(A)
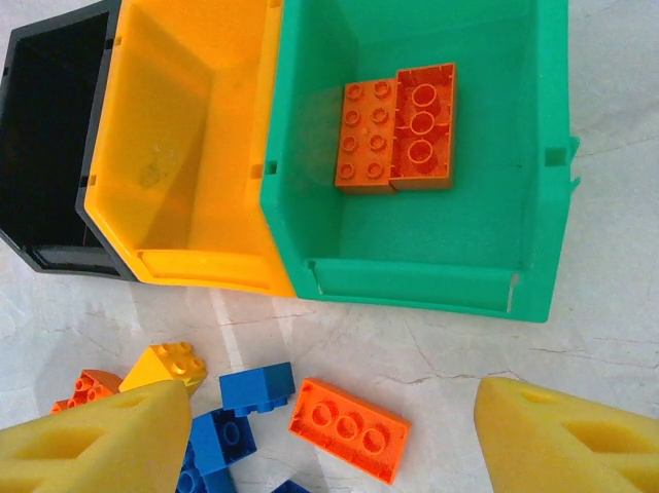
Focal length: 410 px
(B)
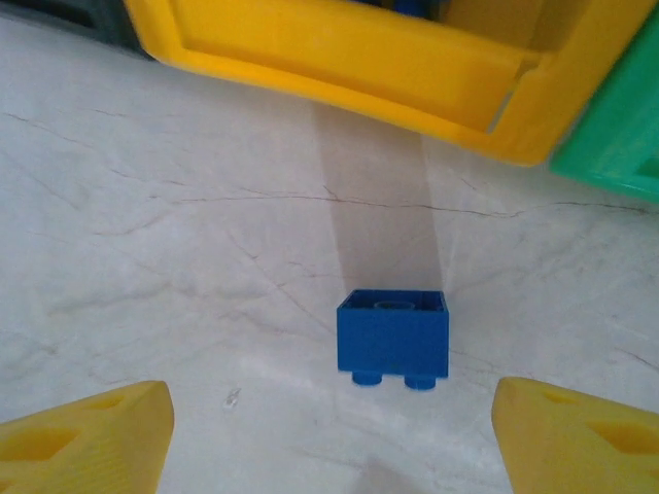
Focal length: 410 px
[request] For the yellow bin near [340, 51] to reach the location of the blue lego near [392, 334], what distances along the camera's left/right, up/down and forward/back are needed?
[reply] 0.02 m to the right, then 0.07 m down, then 0.02 m forward
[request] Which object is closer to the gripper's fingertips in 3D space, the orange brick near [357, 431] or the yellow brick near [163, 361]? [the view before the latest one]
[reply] The orange brick
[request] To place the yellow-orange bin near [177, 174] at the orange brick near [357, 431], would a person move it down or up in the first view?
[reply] Down
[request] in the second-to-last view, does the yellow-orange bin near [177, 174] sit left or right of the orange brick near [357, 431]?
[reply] Left
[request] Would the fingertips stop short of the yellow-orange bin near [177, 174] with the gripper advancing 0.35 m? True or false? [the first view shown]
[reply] False
